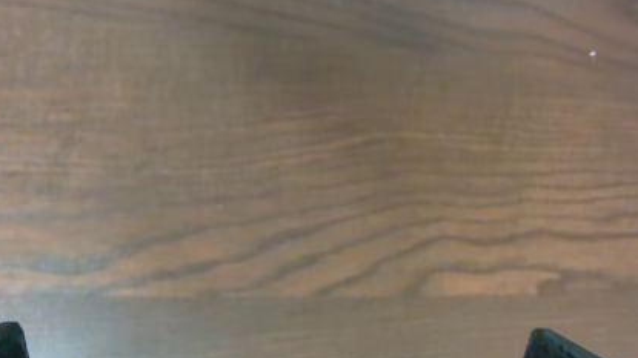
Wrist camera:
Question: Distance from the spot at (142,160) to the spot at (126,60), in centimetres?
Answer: The vector from the spot at (126,60) to the spot at (142,160) has a length of 7.2 cm.

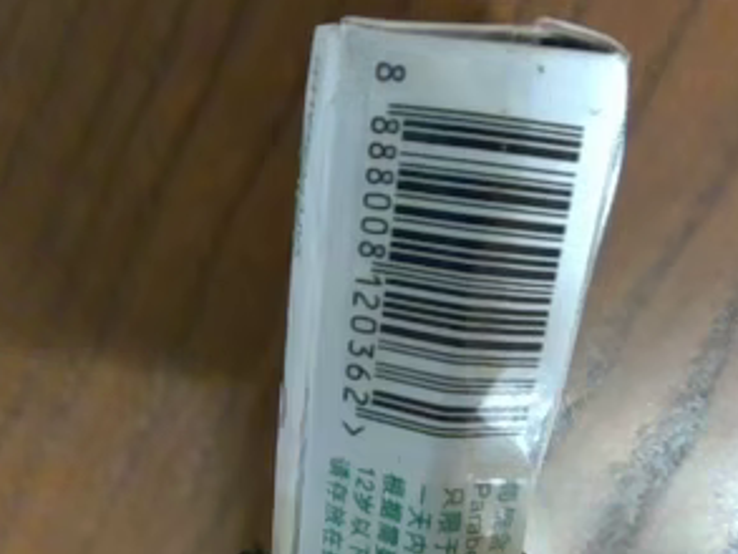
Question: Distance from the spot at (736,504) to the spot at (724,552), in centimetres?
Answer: The vector from the spot at (724,552) to the spot at (736,504) has a length of 0.8 cm.

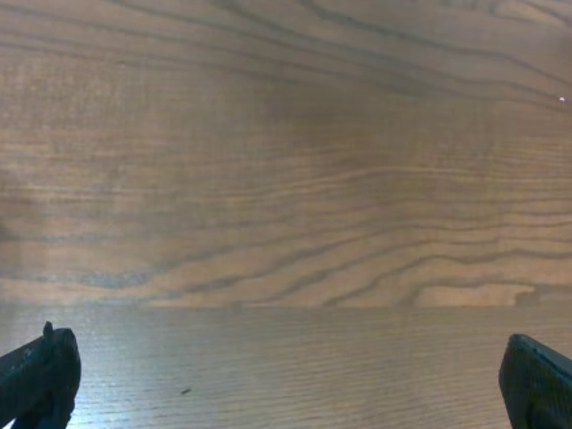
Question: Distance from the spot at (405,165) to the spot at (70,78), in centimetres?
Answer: The vector from the spot at (70,78) to the spot at (405,165) has a length of 29.0 cm.

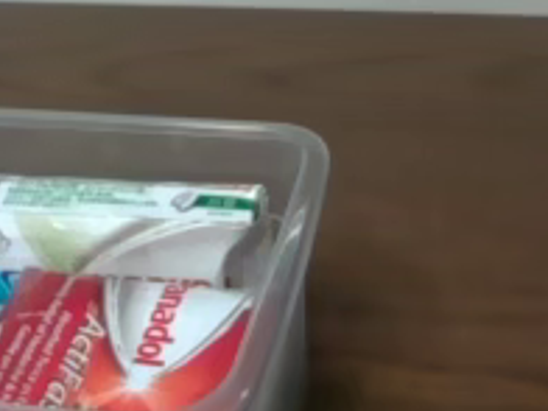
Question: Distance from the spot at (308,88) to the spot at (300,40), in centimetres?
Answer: The vector from the spot at (300,40) to the spot at (308,88) has a length of 6.4 cm.

